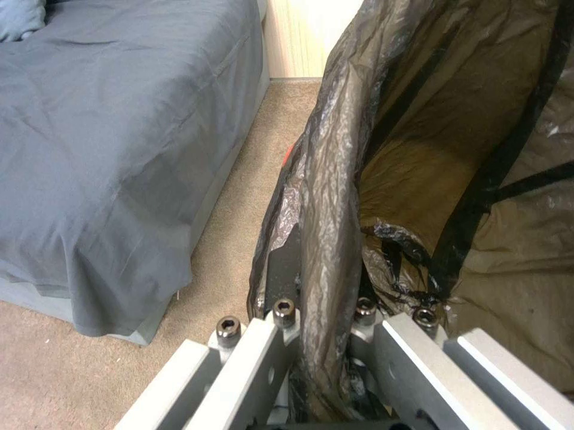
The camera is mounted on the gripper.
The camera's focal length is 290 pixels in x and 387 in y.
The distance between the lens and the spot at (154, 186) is 17.4 inches.
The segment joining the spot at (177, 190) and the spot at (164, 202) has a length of 1.4 inches.
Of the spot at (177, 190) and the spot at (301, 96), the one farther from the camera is the spot at (301, 96).
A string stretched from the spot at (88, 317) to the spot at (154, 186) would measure 6.5 inches.
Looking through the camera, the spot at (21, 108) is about 18.7 inches away.
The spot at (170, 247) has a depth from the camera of 17.8 inches.
